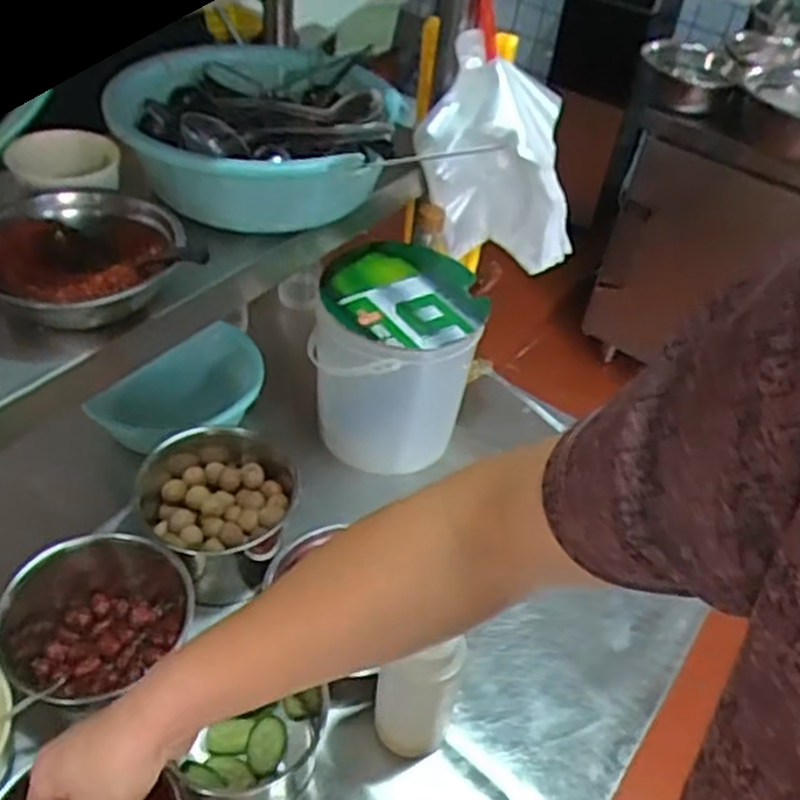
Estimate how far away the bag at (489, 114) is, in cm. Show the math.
Opposite edges: (479, 30), (493, 243)
Actual span: about 22.8 cm
Apparent span = sqrt((493 - 479)^2 + (243 - 30)^2) = 213 px
Focal length: about 790 px
Distance = focal length * actual span / apparent span = 790 * 22.8 / 213 = 84.6 cm
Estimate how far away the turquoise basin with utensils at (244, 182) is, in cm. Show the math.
Opposite edges: (100, 102), (406, 104)
Actual span: about 29.0 cm
Apparent span = sqrt((406 - 100)^2 + (104 - 102)^2) = 306 px
Distance = focal length * actual span / apparent span = 790 * 29.0 / 306 = 74.9 cm
